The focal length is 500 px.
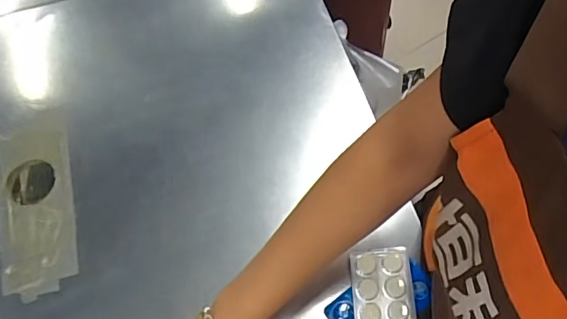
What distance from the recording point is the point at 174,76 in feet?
2.231

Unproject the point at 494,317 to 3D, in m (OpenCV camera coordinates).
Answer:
(0.133, 0.099, 0.309)

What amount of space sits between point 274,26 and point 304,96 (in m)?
0.128

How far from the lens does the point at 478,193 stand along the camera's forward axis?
0.308 m

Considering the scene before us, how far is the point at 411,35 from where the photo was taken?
193.7cm

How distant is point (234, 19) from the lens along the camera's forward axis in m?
0.725

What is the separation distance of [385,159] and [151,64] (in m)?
0.420

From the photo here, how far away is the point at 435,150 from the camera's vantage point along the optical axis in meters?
0.361

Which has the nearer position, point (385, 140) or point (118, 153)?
point (385, 140)

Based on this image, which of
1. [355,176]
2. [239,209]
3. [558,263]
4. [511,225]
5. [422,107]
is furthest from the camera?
[239,209]

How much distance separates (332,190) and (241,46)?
35.3 centimetres

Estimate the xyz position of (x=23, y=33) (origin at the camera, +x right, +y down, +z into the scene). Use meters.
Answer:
(-0.365, -0.179, 0.749)

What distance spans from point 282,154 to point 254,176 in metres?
0.044

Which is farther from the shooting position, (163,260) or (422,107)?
(163,260)

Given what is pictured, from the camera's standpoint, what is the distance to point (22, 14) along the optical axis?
30.15 inches

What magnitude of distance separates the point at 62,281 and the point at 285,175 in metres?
0.272

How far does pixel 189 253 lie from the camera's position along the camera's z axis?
1.928 feet

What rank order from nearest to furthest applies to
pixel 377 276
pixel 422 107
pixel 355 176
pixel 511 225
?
1. pixel 511 225
2. pixel 422 107
3. pixel 355 176
4. pixel 377 276

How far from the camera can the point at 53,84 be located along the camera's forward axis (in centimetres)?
69.9

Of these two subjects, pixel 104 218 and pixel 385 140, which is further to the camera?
pixel 104 218

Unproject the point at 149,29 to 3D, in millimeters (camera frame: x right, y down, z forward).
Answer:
(-183, -180, 716)

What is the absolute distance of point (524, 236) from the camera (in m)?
0.270

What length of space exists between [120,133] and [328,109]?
0.878 feet
